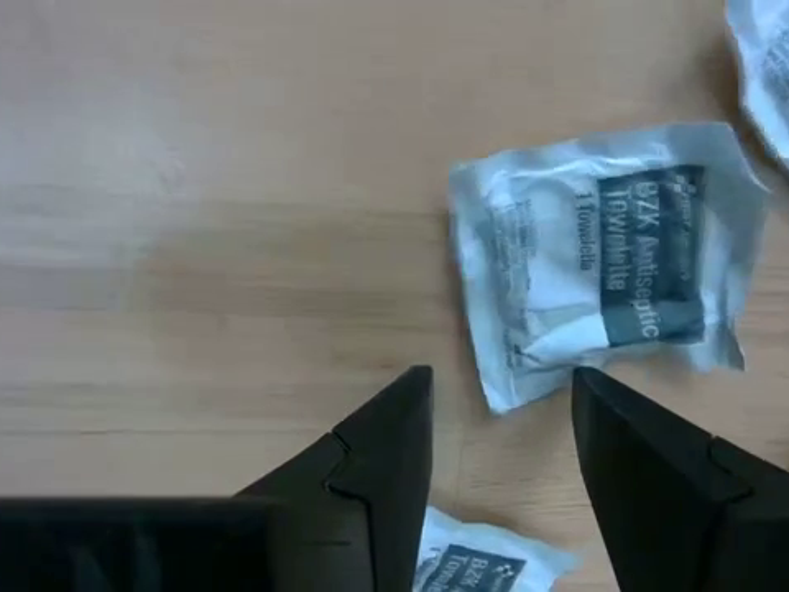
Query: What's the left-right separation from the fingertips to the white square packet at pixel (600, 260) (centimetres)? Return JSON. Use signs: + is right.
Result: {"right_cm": 2}
